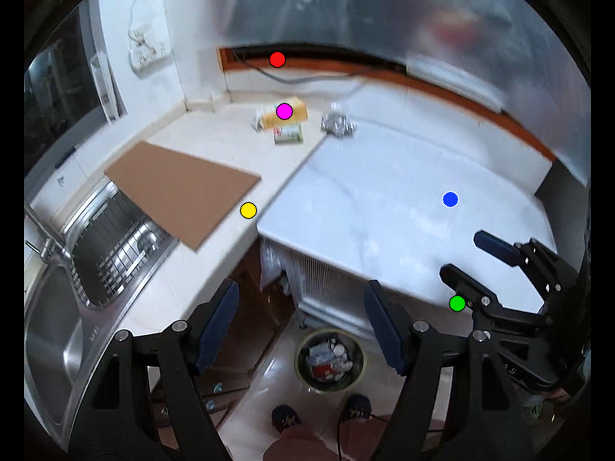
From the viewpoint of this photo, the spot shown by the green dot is 0.23 m away.
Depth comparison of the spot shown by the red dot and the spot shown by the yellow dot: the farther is the spot shown by the red dot.
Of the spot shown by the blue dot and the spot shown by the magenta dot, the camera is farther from the spot shown by the magenta dot.
